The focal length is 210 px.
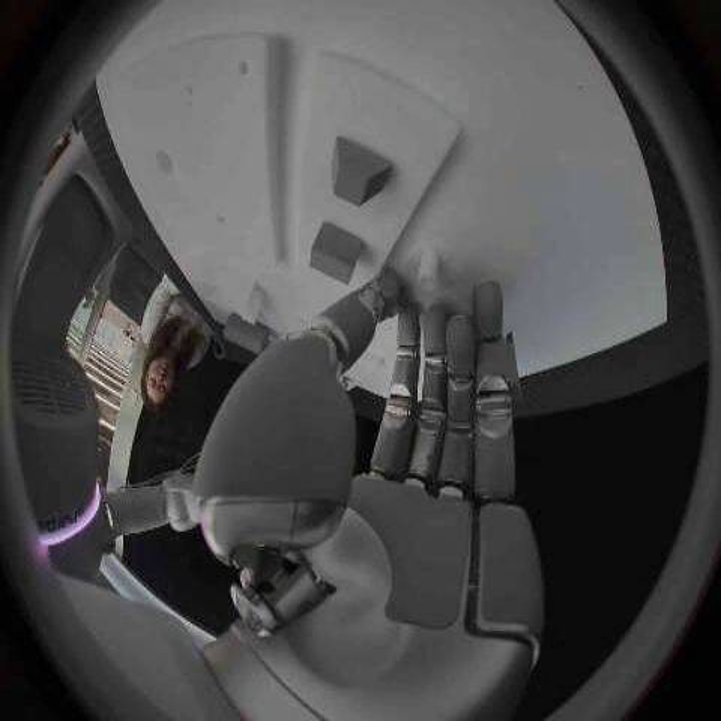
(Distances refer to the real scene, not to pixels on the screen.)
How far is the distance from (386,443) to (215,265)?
18.3 centimetres

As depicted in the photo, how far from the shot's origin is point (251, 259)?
131mm

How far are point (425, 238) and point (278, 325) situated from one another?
189mm

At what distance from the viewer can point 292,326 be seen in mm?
214

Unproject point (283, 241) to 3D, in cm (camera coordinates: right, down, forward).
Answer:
(-4.9, -6.0, 11.4)

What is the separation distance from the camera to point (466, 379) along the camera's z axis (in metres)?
0.096

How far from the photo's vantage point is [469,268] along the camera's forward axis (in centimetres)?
9.4

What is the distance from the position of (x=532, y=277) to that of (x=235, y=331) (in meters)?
0.290

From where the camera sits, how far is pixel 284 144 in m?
0.065

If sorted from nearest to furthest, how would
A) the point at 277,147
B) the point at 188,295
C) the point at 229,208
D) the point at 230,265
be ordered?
the point at 277,147, the point at 229,208, the point at 230,265, the point at 188,295

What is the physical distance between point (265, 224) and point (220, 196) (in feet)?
0.106

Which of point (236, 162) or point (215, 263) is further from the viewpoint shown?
point (215, 263)

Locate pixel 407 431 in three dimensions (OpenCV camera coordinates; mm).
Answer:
(25, 31, 107)

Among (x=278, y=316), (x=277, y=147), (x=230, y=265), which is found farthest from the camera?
(x=278, y=316)

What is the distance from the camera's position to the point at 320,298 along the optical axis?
14.9 cm

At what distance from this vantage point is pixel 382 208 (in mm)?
75

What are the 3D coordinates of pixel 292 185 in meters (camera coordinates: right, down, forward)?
(-0.034, -0.069, 0.082)

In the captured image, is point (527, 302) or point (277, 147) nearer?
point (277, 147)

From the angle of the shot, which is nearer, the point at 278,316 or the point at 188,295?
the point at 278,316

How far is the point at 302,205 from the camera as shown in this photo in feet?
0.268

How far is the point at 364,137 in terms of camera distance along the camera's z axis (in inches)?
2.08

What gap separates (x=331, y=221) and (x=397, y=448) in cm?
9.7

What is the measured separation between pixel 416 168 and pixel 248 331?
9.36 inches
